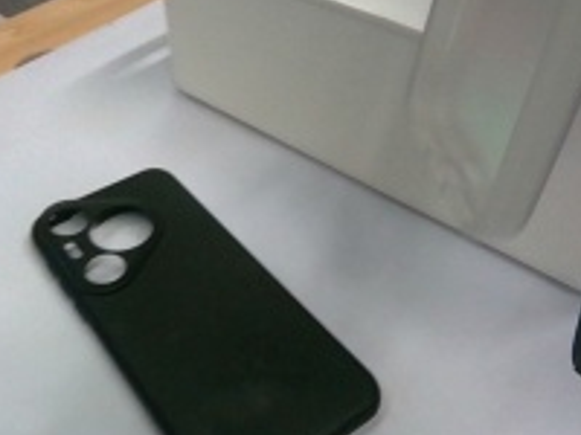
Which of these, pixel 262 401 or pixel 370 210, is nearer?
pixel 262 401

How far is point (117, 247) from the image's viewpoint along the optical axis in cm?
28.4

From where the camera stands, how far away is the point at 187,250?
0.278m

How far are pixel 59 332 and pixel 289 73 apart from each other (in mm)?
163

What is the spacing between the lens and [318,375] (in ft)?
0.791

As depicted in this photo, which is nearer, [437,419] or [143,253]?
[437,419]

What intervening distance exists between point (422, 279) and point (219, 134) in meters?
0.140

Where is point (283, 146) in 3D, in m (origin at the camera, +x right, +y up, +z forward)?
(-0.005, 0.039, 0.352)

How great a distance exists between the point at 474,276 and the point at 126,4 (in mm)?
362

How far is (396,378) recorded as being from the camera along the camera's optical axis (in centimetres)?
25.5

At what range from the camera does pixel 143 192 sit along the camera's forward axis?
0.303m

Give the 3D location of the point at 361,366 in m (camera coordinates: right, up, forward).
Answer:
(0.026, -0.057, 0.246)

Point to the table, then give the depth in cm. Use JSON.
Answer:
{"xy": [440, 334], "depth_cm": 27.2}

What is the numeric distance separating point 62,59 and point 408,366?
29.4 cm

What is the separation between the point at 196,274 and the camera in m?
0.270

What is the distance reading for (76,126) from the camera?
0.353 meters

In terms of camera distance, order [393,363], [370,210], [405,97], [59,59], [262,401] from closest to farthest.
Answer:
1. [262,401]
2. [393,363]
3. [405,97]
4. [370,210]
5. [59,59]

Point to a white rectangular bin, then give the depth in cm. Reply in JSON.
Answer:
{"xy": [291, 30], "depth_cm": 29.6}

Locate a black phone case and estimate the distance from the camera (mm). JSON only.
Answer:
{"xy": [204, 329], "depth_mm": 250}

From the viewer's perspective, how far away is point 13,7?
5.712ft
